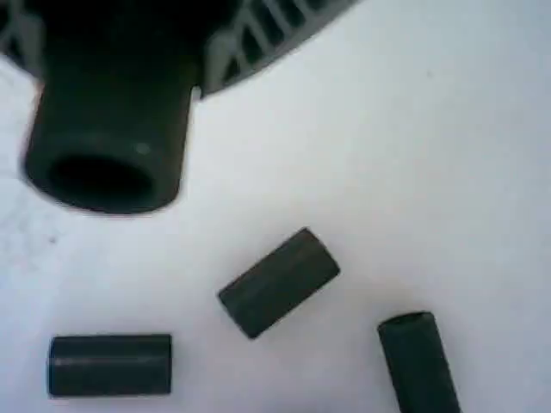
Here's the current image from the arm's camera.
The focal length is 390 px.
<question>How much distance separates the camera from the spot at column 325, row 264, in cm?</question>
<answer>24.8 cm</answer>
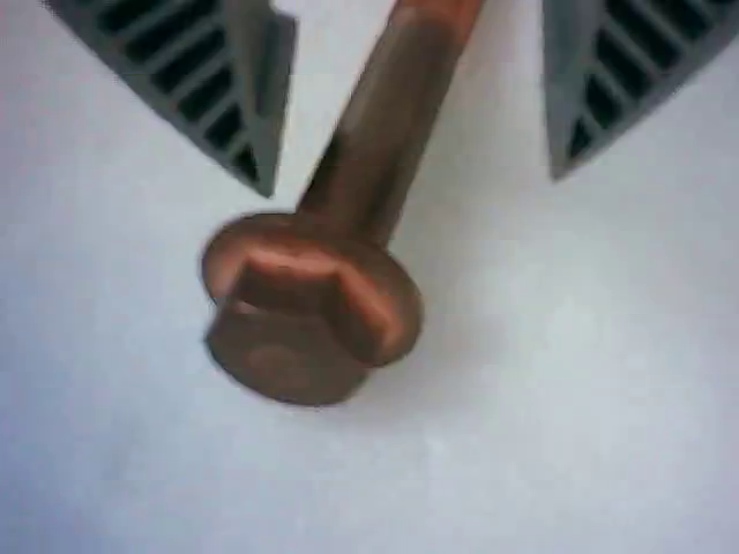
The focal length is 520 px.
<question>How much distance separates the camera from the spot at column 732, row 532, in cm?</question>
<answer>21.1 cm</answer>
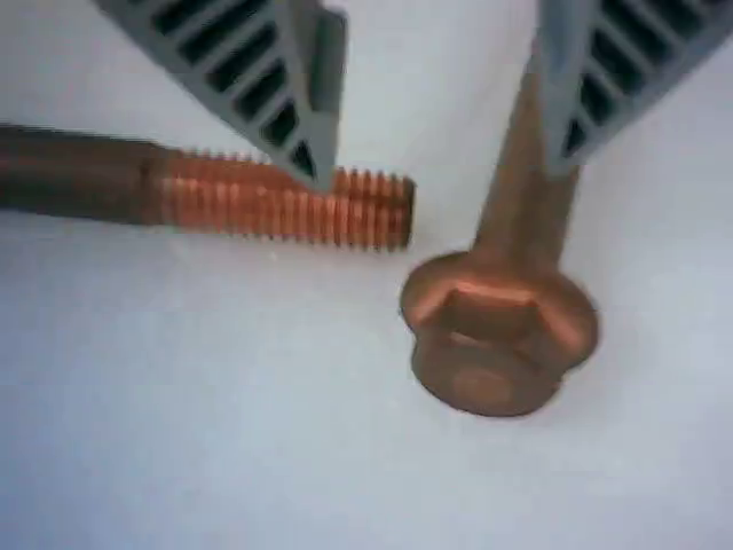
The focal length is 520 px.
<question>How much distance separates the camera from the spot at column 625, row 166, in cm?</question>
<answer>12.8 cm</answer>
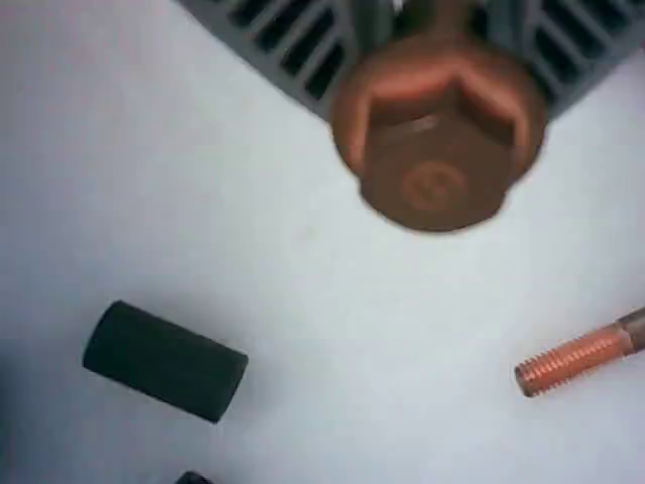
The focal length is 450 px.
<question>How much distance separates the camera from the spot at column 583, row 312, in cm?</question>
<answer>22.9 cm</answer>
